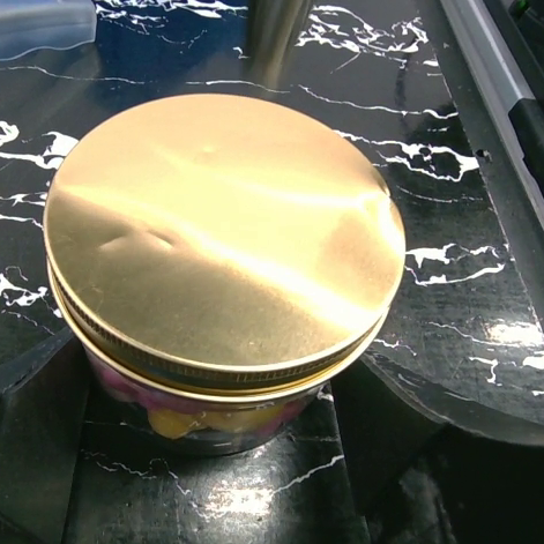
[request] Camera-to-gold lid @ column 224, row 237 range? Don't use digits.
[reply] nine centimetres
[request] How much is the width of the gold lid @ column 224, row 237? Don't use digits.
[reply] eight centimetres
